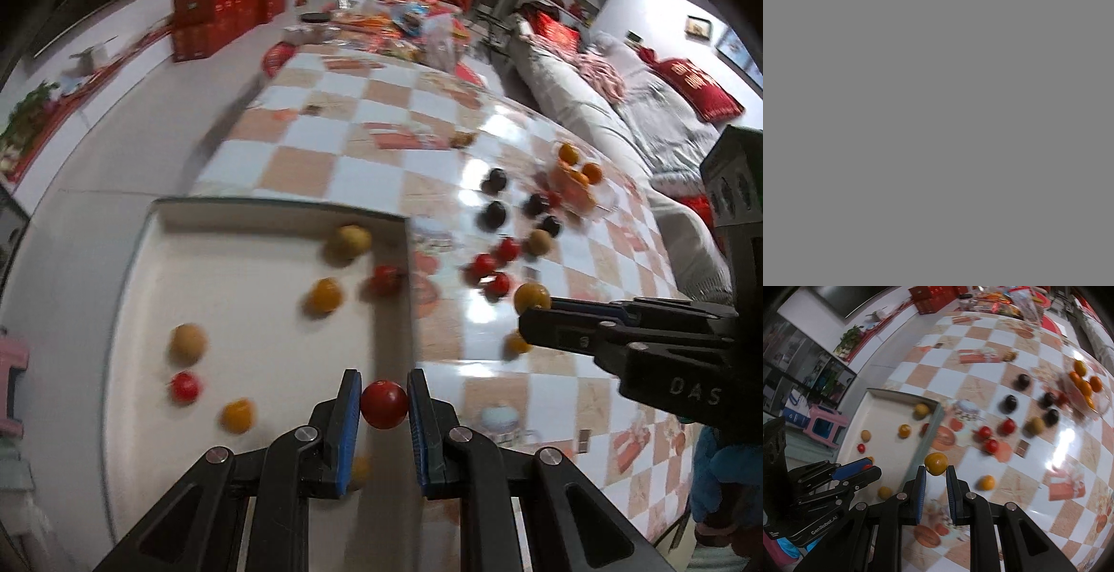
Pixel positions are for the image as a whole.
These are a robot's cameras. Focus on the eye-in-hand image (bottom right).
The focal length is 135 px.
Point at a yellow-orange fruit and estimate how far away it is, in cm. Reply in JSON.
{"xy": [935, 460], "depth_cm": 11.6}
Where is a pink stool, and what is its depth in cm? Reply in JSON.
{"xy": [827, 424], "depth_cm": 114.6}
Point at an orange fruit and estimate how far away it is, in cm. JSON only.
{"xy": [986, 482], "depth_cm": 16.6}
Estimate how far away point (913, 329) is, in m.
1.363
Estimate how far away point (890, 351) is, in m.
1.340
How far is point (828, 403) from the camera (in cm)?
123.2
